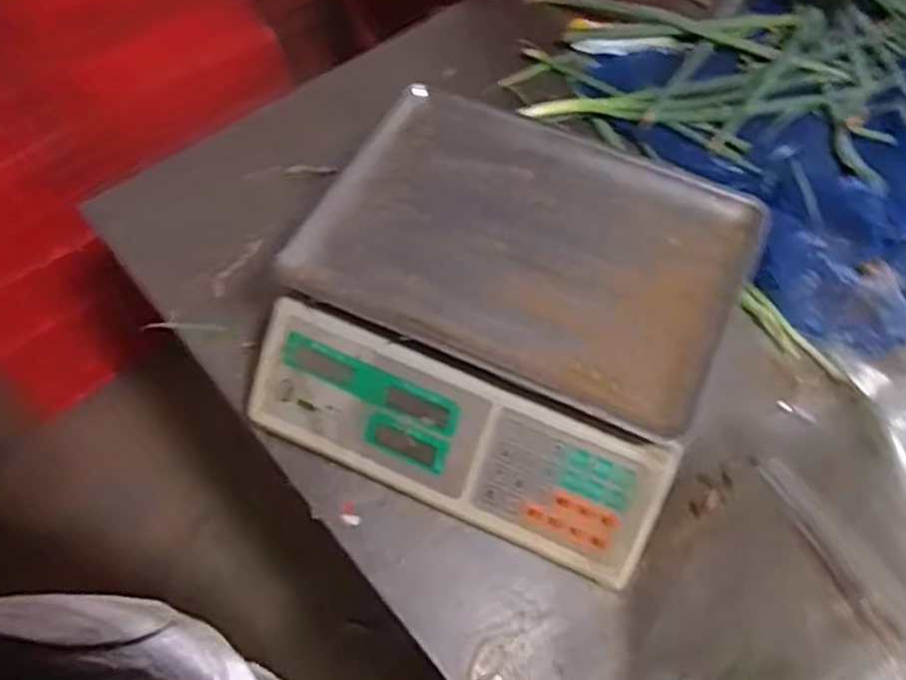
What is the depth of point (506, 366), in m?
0.567
